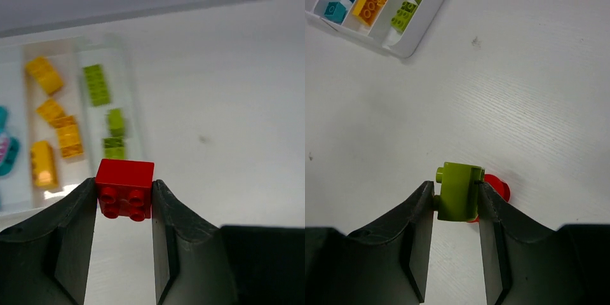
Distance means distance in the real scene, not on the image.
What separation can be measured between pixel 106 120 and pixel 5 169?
0.535 ft

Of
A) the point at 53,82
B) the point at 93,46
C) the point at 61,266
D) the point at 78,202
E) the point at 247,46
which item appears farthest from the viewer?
the point at 247,46

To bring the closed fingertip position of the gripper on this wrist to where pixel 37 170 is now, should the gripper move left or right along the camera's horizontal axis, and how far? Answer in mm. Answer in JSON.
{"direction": "left", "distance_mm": 135}

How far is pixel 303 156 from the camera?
39.7 centimetres

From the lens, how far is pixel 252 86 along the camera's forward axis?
430 mm

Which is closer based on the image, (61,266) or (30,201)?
(61,266)

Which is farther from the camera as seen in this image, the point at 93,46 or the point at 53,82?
the point at 93,46

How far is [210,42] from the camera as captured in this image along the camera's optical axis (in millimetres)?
454

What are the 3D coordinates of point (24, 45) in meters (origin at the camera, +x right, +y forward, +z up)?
(-0.213, 0.395, 0.178)

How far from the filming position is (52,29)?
0.448 meters

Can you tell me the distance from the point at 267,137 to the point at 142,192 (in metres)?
0.331

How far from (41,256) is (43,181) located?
28.3 cm

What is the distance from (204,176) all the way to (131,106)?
0.157m

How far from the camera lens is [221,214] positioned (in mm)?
357

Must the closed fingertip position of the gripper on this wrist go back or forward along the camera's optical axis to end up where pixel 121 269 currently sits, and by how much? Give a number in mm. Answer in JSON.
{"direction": "forward", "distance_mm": 174}

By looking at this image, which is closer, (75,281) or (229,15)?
(75,281)

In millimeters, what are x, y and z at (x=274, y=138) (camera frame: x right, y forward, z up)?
(190, 402, 21)

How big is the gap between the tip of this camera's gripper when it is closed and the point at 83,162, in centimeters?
22.7

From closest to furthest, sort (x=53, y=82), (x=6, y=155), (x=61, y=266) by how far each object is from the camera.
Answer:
(x=61, y=266)
(x=6, y=155)
(x=53, y=82)

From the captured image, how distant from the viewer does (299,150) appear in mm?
399

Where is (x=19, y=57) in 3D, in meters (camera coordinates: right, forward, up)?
(-0.224, 0.401, 0.159)

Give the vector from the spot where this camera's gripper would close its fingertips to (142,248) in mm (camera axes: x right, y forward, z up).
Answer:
(5, 184, -111)

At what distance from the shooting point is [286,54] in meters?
0.458

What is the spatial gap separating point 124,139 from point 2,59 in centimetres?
25.1

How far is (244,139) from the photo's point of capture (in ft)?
1.303

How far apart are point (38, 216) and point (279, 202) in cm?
36.4

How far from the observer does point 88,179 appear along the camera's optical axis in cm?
14.1
